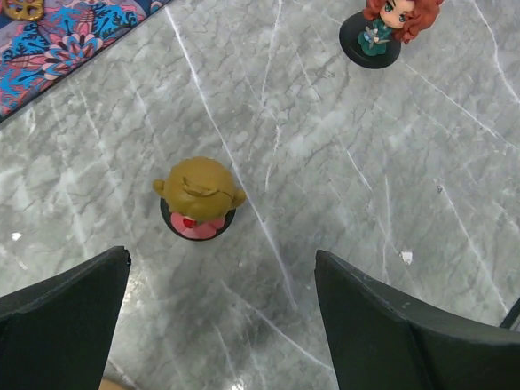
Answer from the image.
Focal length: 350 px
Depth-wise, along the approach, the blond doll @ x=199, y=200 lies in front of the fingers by 1.1 inches.
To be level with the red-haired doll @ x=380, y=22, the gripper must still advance 6.4 inches.
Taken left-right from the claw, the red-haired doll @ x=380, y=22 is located 3.9 inches right.
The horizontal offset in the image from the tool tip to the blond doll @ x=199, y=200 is 0.4 inches left.
